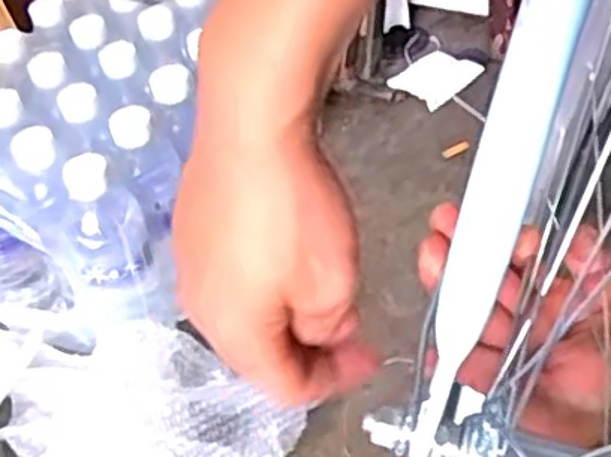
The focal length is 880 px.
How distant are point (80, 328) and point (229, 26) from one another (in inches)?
19.34

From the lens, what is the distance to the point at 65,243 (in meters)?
0.686

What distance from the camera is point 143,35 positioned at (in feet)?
2.540

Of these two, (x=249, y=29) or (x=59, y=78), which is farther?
(x=59, y=78)

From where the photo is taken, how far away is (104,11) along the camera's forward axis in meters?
0.810

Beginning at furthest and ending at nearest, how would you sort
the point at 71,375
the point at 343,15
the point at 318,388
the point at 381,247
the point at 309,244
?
the point at 381,247 > the point at 71,375 > the point at 318,388 > the point at 309,244 > the point at 343,15

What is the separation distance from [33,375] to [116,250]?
14.4 centimetres

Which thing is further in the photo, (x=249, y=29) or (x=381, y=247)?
(x=381, y=247)

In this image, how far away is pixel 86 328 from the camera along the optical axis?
74.1 cm

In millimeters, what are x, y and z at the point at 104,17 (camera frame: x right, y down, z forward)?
(-185, -194, 790)

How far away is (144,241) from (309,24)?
1.363 feet

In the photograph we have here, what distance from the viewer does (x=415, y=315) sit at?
29.75 inches

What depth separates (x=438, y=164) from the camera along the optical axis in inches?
36.49

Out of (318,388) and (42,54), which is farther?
(42,54)

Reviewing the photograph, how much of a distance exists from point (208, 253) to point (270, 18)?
0.310 ft

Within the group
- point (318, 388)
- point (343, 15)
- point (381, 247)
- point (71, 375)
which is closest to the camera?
point (343, 15)

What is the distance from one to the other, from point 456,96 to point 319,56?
727 mm

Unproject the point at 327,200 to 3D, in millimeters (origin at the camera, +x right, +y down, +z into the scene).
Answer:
(8, -11, 323)

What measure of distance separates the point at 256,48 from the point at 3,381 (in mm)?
504

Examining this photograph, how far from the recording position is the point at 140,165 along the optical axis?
2.282 feet

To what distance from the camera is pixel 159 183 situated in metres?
0.702

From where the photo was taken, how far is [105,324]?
0.727 m

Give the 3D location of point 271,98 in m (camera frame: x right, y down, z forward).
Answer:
(-0.012, -0.046, 0.306)
